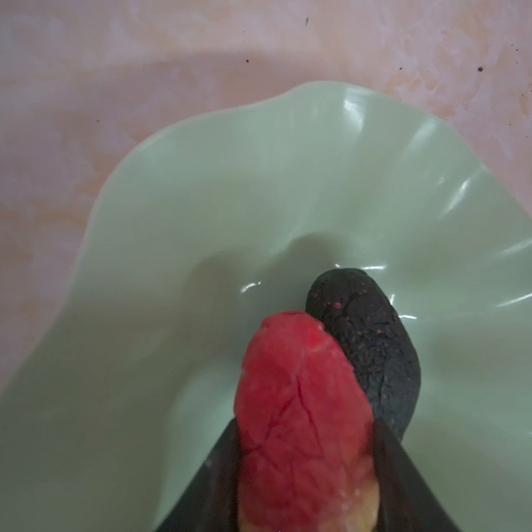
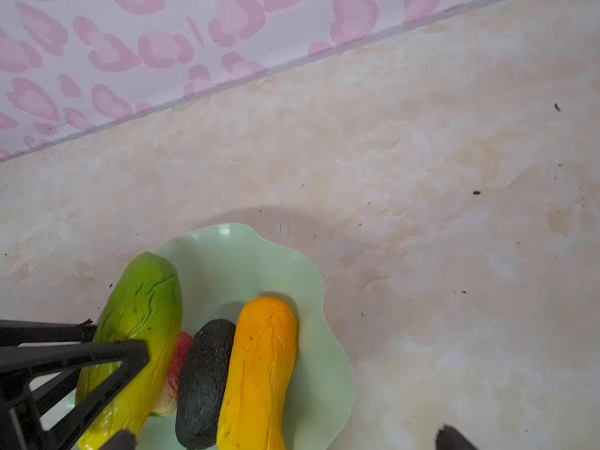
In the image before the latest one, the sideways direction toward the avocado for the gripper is right.
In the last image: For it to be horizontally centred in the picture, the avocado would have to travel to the right.
